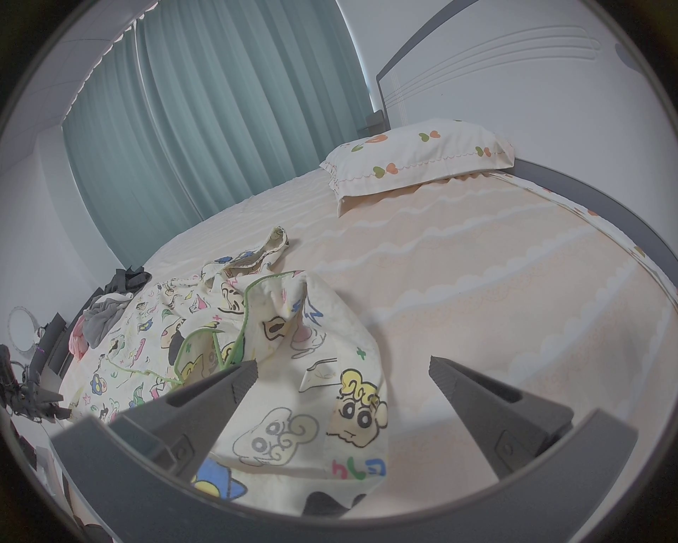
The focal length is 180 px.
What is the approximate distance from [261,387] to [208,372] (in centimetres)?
6.1

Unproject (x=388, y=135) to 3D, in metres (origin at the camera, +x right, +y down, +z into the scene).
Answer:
(0.100, -0.277, 0.312)

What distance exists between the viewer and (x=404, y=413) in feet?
0.262

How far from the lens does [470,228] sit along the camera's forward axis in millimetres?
177

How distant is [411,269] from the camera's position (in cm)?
16.0

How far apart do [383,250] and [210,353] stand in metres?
0.195

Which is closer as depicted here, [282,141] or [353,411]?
[353,411]

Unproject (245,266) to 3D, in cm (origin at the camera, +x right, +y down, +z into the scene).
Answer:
(-12.4, -0.8, 22.7)

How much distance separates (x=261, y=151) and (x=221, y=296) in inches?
54.94

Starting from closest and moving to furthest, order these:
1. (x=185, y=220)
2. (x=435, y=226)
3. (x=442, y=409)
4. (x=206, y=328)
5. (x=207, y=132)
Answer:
(x=442, y=409) < (x=206, y=328) < (x=435, y=226) < (x=207, y=132) < (x=185, y=220)

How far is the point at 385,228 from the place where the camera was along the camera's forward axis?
22.7cm

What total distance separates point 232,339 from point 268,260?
0.124 m

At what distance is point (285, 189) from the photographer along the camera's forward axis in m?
0.757

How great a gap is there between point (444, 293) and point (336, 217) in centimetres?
21.7

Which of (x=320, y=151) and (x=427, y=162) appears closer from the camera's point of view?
(x=427, y=162)

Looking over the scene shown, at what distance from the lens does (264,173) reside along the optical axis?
1.243 metres

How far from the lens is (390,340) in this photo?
0.380ft

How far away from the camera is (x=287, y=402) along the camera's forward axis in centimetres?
9.4

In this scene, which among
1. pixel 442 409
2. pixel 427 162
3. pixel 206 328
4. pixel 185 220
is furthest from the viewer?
pixel 185 220

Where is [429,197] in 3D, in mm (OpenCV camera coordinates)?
(145, -119, 263)

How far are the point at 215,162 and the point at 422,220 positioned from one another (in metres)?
1.608

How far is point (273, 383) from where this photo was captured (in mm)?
105

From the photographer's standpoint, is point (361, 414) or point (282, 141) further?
point (282, 141)
